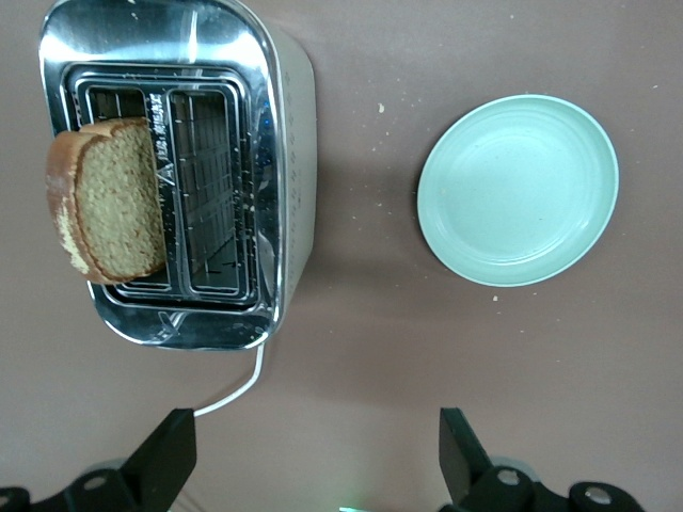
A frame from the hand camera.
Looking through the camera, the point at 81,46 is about 0.25 m away.
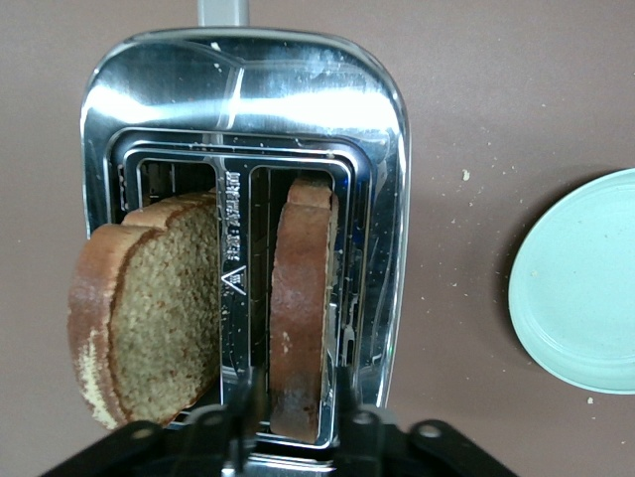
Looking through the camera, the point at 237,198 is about 0.17 m away.
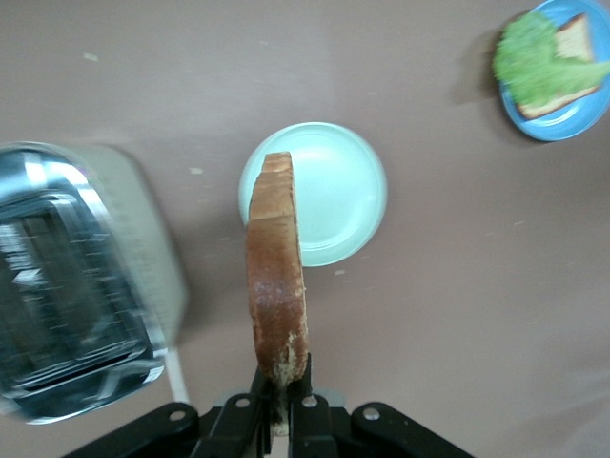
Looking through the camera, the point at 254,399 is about 0.12 m away.
